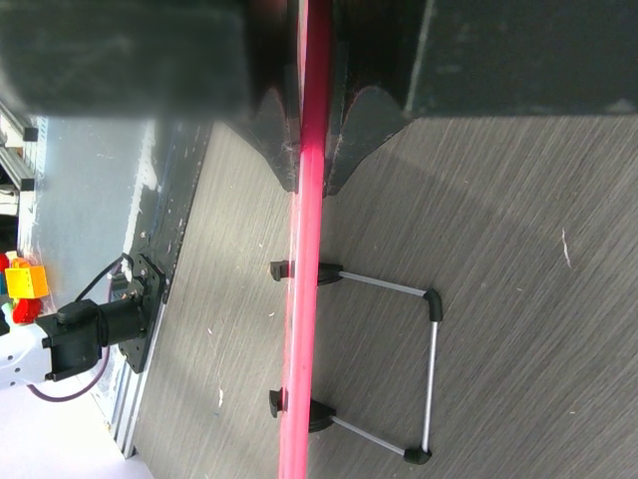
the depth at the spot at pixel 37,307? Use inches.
Depth: 37.5 in.
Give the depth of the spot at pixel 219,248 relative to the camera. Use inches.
20.5 in.
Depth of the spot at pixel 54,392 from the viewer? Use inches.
The depth is 33.2 in.
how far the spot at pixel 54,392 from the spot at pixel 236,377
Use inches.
Straight line: 21.4 in.
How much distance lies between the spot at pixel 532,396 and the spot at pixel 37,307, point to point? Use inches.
They're about 40.1 in apart.
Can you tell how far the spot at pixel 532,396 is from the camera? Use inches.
The camera is 12.2 in from the spot at pixel 532,396.
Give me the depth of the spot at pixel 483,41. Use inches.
About 1.2 in from the camera.
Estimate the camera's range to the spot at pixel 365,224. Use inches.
Around 15.1 in.
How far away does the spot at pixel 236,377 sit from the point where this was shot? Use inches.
21.0 in, roughly.
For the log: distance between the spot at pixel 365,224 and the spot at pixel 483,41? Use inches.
Estimated: 13.9 in.
